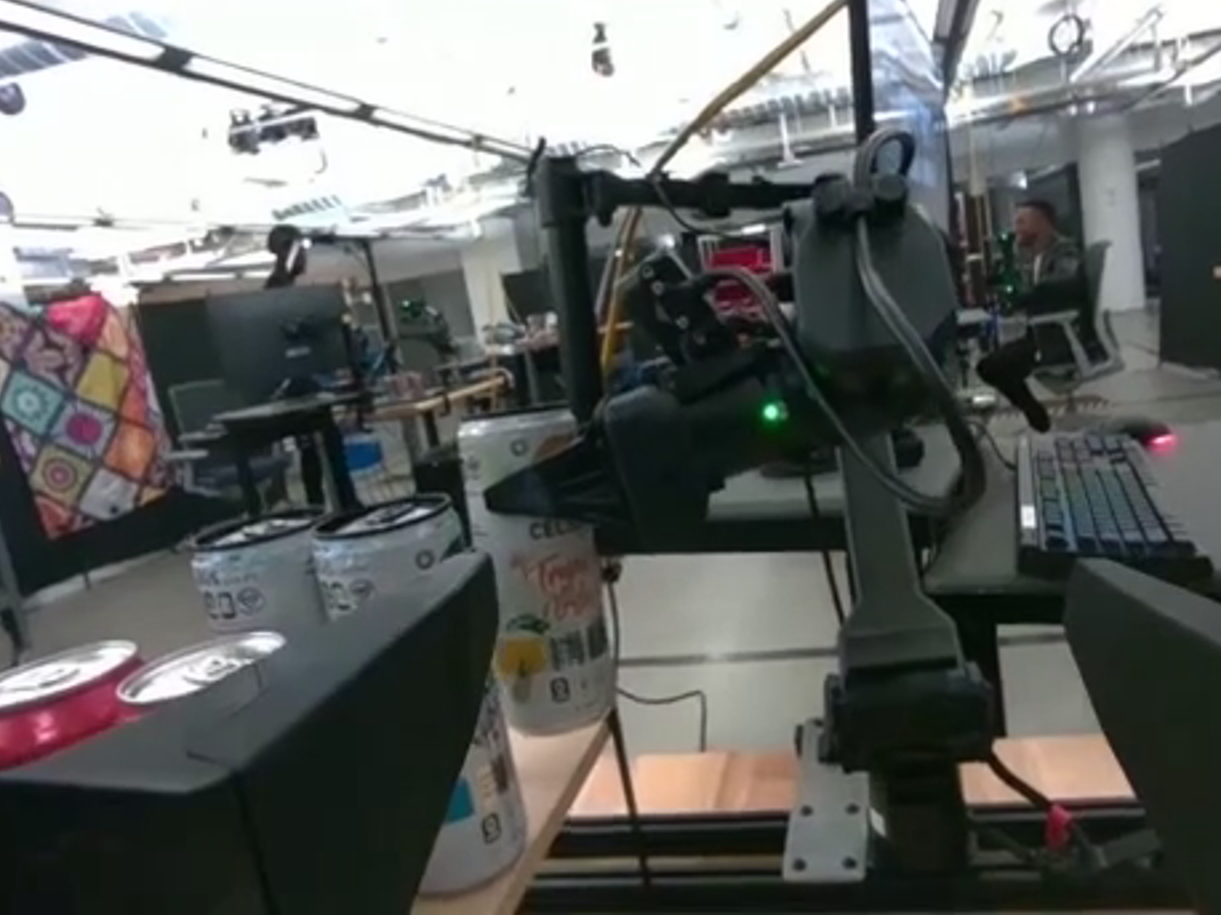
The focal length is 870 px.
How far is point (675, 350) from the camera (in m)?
0.38
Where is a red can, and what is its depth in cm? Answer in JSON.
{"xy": [43, 702], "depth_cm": 30.2}
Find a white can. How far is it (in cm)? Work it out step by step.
Position in the image: (553, 633)
Edge pixels: (512, 415), (568, 730)
Span in pixels = √((568 − 512)² + (730 − 415)²) = 320 px
Real span ≈ 15.2 cm
Depth = focal length × real span / span in pixels = 870 × 15.2 / 320 = 41.3 cm
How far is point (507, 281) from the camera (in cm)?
520.4
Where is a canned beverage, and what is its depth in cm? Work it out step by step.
Position in the image: (382, 545)
Edge pixels: (316, 572), (459, 528)
Span in pixels = √((459 − 316)² + (572 − 528)²) = 150 px
Real span ≈ 5.5 cm
Depth = focal length × real span / span in pixels = 870 × 5.5 / 150 = 31.9 cm
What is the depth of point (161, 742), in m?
0.06
